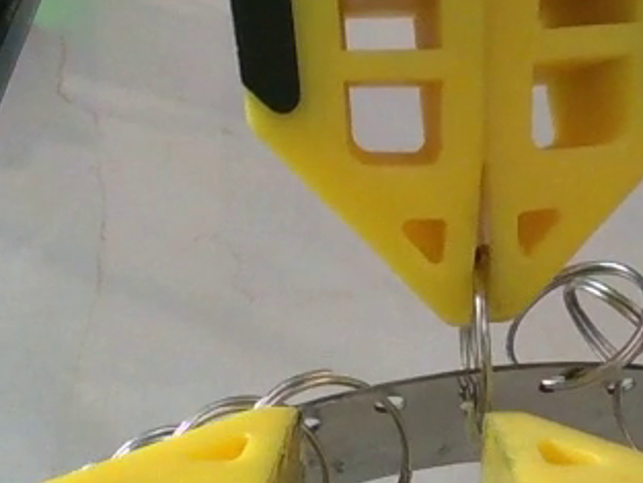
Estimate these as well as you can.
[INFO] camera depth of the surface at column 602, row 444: 3.2 in
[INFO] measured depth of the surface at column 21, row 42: 14.8 in
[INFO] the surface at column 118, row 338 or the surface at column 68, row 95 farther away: the surface at column 68, row 95
